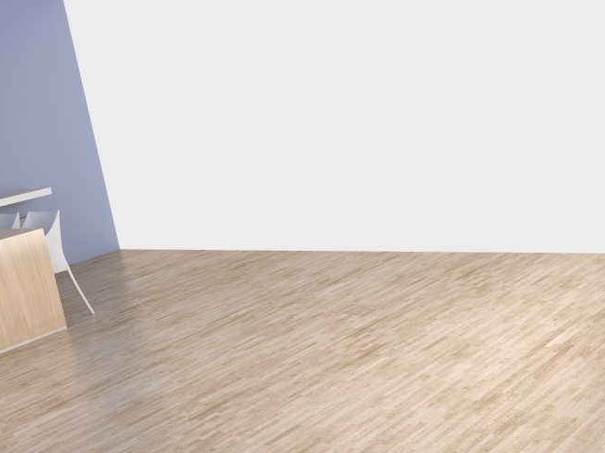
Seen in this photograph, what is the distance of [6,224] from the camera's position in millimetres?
6492

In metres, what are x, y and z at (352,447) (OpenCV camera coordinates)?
(0.18, 0.82, 3.05)

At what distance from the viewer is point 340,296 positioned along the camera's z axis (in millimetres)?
5214

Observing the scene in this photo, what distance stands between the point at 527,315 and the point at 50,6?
6018mm

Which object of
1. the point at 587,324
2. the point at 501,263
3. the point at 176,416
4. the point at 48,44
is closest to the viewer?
the point at 176,416

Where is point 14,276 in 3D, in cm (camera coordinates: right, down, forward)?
(-190, 33, 541)

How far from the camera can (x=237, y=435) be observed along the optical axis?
11.0 feet

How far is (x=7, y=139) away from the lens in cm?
786

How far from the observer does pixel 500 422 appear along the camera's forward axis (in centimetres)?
304

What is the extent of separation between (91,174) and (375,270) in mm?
3960

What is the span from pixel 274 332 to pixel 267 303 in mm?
684

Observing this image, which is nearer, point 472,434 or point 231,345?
point 472,434

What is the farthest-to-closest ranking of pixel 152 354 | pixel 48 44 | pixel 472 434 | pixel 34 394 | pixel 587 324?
1. pixel 48 44
2. pixel 152 354
3. pixel 34 394
4. pixel 587 324
5. pixel 472 434

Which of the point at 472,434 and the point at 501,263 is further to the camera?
the point at 501,263

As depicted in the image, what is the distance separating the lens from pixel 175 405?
12.5 feet

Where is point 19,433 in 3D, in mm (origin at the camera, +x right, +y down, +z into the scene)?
(-1324, 971, 3806)

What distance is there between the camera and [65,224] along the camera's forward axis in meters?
8.29

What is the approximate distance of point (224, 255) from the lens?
7295 mm

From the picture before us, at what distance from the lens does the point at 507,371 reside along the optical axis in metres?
3.52

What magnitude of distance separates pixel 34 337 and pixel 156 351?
1232 mm

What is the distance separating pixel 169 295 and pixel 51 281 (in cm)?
89

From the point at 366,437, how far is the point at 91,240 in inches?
234

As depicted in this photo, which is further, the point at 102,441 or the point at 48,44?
the point at 48,44
